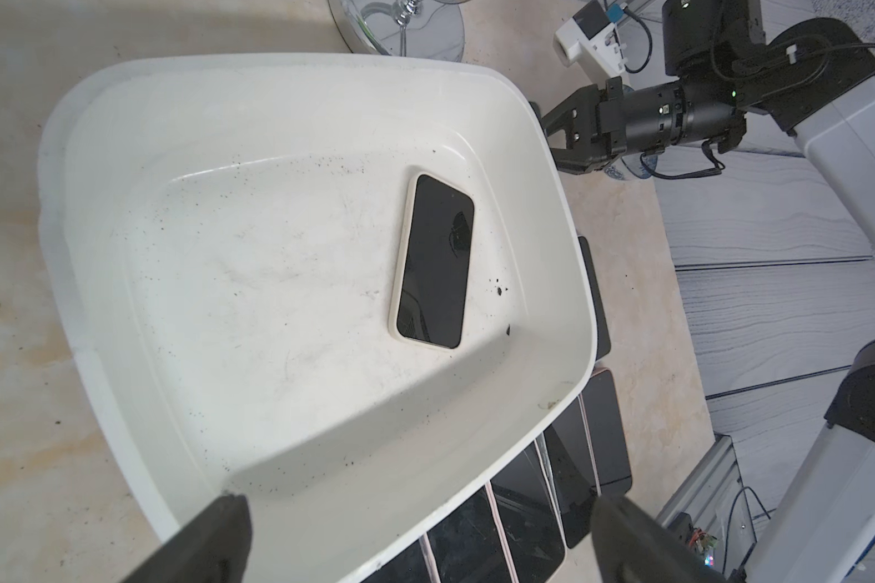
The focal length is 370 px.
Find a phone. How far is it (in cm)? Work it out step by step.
Position in the image: (439, 209)
Opposite edges: (423, 342), (446, 183)
Apparent span = √((446 − 423)² + (342 − 183)²) = 161 px
Physical span ≈ 14.2 cm
Distance = focal length × physical span ÷ apparent span = 370 × 14.2 ÷ 161 = 32.6 cm
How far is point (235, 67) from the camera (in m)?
0.195
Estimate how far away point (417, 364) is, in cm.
32.9
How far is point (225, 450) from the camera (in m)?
0.235
